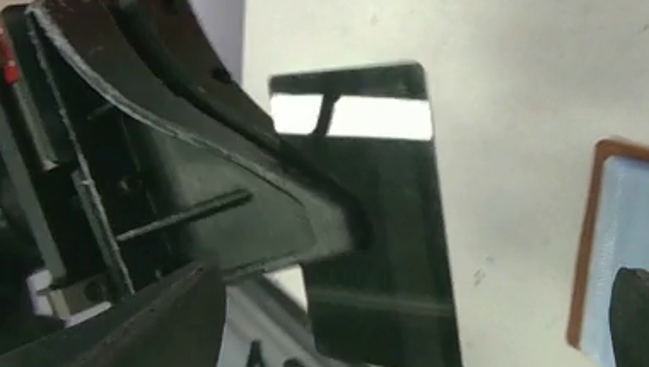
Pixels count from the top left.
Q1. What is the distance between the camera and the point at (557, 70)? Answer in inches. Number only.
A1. 14.1

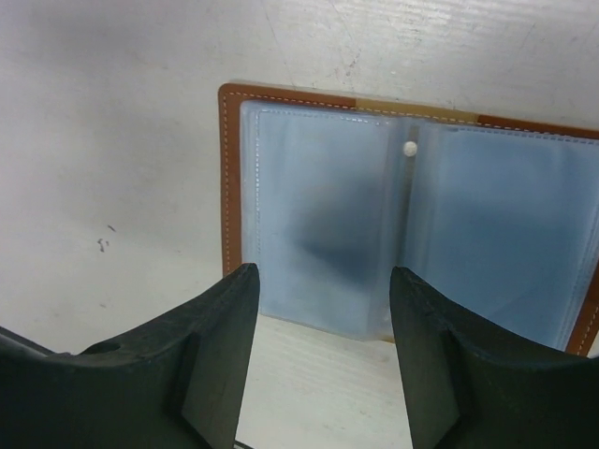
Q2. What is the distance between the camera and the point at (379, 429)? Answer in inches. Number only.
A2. 8.2

